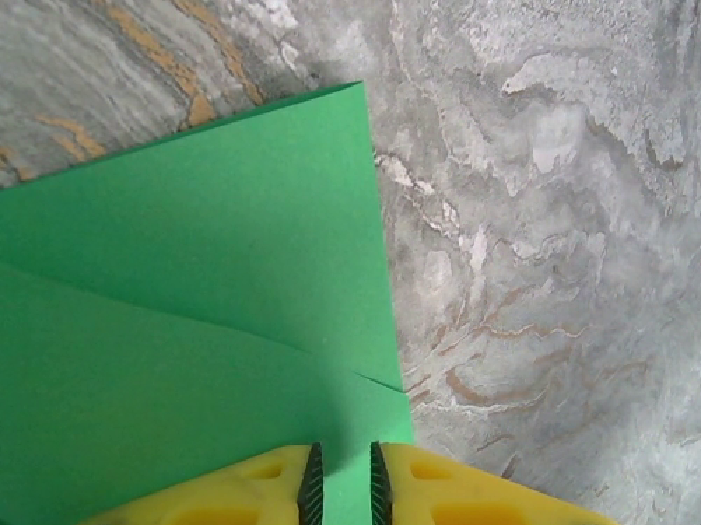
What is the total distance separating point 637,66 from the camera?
15.3 centimetres

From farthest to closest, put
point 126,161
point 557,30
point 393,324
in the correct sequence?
point 557,30
point 393,324
point 126,161

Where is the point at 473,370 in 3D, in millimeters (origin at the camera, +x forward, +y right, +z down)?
(127, 28, 25)

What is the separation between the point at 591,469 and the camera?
0.652 ft

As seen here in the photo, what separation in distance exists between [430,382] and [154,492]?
0.06 meters

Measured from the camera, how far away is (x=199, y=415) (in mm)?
73

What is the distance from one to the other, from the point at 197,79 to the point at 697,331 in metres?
0.27

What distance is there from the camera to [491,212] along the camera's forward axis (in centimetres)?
11.8

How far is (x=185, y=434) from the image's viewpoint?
7.2 cm

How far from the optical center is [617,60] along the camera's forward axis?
0.14 meters

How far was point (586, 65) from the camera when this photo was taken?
0.437 ft

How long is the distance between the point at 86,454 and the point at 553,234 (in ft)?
0.38

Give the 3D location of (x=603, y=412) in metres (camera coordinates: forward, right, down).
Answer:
(0.194, 0.089, 0.053)

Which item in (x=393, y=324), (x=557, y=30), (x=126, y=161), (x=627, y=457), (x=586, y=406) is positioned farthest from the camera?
(x=627, y=457)

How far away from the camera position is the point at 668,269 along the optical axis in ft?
0.69

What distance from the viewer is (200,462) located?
0.07m

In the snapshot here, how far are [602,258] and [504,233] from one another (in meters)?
0.06

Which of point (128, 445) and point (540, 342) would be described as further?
point (540, 342)

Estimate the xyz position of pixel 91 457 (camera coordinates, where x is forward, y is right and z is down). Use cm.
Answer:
(6.4, -3.1, 2.3)

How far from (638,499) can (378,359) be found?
0.22 m

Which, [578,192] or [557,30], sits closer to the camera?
[557,30]

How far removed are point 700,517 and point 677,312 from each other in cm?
23.8

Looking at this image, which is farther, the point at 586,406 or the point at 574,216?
the point at 586,406
